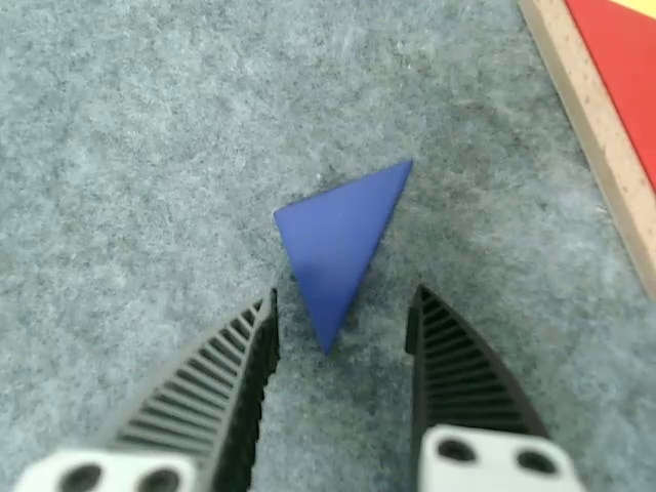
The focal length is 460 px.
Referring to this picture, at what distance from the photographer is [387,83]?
0.137 meters

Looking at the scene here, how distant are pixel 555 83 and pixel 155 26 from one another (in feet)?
0.394

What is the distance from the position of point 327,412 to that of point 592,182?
0.100 meters

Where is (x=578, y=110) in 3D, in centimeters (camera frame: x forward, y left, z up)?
(13.6, -7.6, 3.8)

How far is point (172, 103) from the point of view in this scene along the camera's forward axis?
0.454 ft

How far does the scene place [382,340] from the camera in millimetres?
131

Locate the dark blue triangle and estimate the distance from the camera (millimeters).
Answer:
[337,240], 126 millimeters

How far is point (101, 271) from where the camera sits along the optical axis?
0.134 metres

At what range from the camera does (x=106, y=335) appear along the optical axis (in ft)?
0.434

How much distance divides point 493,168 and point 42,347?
0.138 m

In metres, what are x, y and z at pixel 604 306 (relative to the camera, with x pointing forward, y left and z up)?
(0.131, -0.080, -0.019)

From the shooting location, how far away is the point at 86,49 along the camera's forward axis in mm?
140

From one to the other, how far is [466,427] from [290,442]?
59mm

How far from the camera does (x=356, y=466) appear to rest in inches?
5.05

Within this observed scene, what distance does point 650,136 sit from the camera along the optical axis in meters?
0.131
